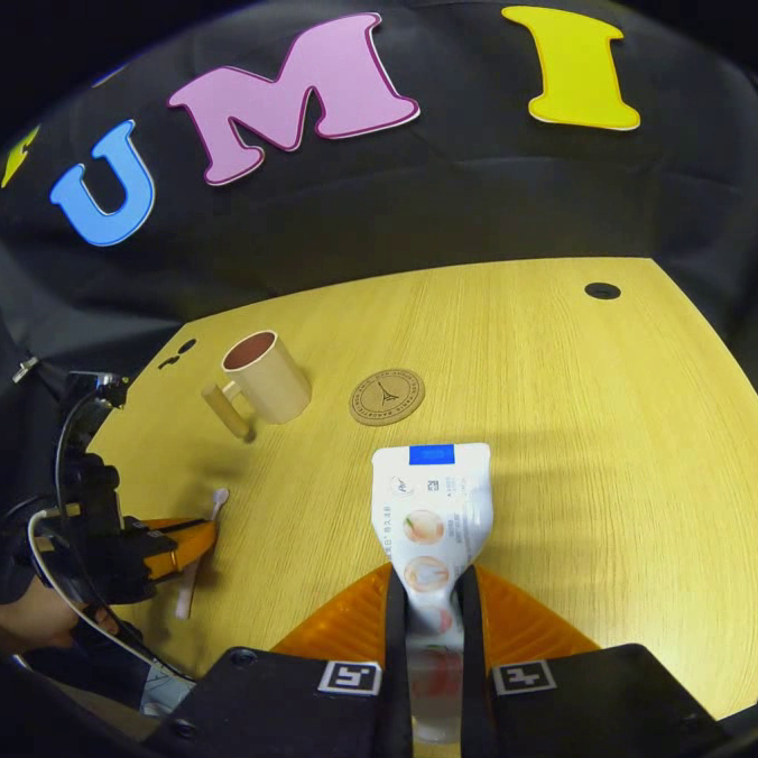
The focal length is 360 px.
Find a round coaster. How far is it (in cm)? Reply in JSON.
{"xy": [386, 399], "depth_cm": 39.7}
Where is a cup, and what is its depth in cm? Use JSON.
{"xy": [266, 377], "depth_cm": 36.9}
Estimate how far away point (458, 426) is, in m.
0.350
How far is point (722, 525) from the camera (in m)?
0.207
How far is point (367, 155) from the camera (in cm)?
39.5
